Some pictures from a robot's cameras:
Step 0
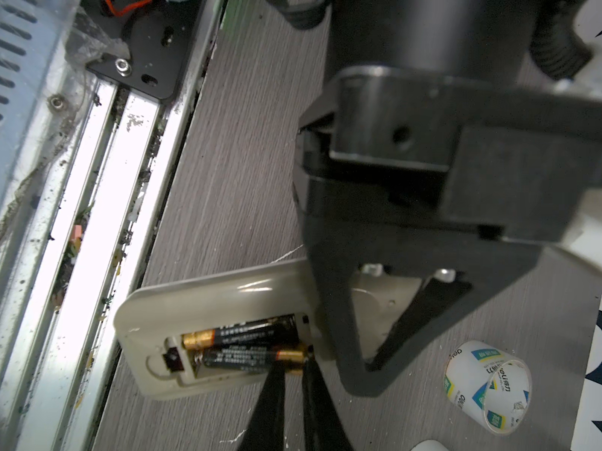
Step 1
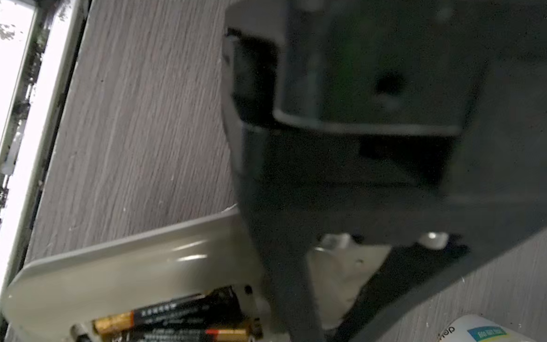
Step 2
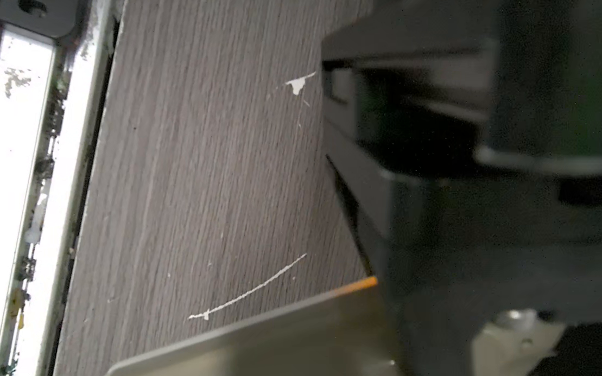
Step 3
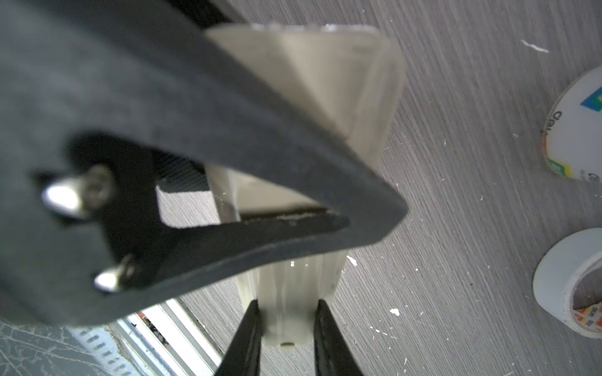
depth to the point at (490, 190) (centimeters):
18.8
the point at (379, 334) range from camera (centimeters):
23.0
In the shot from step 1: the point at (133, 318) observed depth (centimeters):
9.1
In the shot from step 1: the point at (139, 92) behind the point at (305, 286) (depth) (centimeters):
11.8
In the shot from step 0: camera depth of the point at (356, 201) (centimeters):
6.1
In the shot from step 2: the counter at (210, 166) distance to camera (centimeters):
21.1
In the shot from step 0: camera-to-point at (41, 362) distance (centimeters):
17.8
